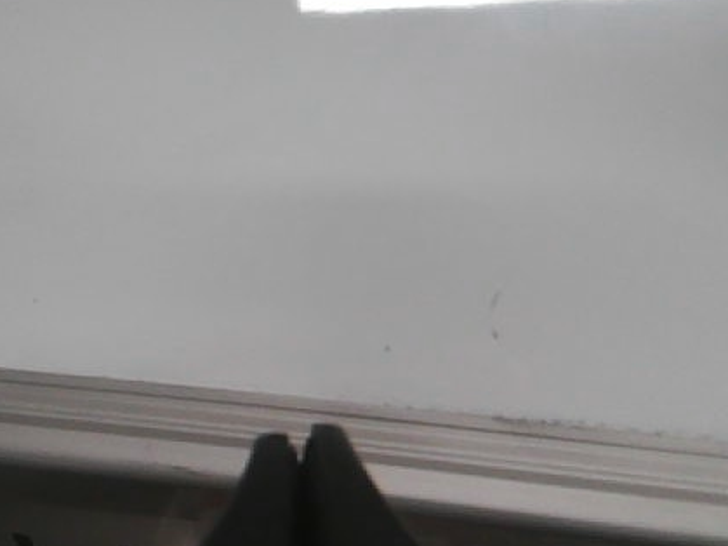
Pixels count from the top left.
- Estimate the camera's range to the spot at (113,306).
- Approximately 0.210 metres.
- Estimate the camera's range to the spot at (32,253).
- Approximately 0.209 metres.
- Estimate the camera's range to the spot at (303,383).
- Approximately 0.211 metres.
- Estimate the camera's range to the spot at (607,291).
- Approximately 0.201 metres.
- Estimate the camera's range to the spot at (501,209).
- Approximately 0.199 metres.
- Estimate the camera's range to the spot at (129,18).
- Approximately 0.199 metres.
